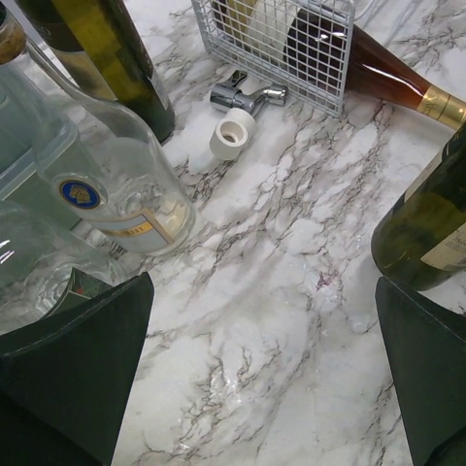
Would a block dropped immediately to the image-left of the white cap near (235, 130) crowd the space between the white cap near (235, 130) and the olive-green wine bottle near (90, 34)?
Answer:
yes
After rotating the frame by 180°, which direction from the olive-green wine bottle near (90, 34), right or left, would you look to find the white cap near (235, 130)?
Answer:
left
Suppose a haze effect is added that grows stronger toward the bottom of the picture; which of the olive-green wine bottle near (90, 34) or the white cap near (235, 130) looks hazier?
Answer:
the white cap
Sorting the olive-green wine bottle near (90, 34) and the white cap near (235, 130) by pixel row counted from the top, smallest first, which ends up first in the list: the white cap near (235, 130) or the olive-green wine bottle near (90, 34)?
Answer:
the olive-green wine bottle
